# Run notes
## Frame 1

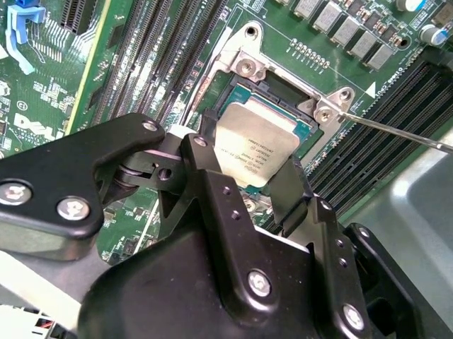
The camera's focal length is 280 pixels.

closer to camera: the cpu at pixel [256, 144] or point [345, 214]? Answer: the cpu at pixel [256, 144]
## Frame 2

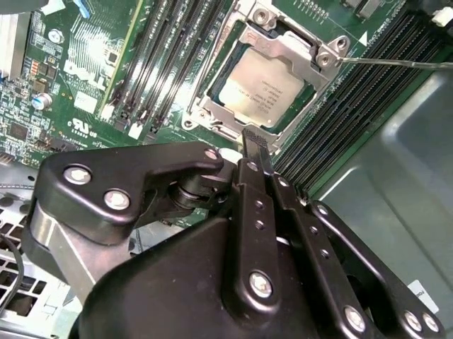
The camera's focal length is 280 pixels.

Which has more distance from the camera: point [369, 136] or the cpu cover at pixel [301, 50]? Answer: Point [369, 136] is more distant.
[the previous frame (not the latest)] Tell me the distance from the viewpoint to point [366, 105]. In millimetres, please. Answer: Depth: 142mm.
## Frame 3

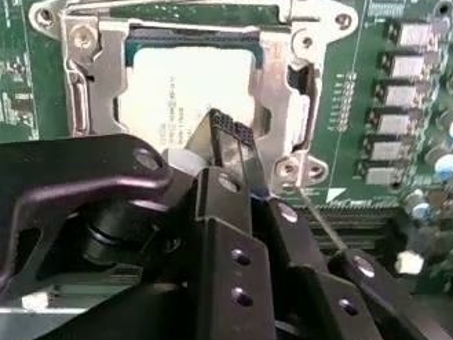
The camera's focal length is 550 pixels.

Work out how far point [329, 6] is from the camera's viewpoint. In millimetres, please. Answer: Close to 174mm.
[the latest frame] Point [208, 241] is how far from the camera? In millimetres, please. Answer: About 94mm.
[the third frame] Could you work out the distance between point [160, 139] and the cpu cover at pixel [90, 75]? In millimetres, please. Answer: 31mm or so.
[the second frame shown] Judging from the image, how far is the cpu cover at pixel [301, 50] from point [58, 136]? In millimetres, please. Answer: Just about 175mm.
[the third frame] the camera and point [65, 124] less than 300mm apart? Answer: yep
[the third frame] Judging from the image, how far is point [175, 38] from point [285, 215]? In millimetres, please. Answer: Looks like 73mm.
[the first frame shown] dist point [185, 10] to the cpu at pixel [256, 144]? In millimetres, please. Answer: That's roughly 70mm.
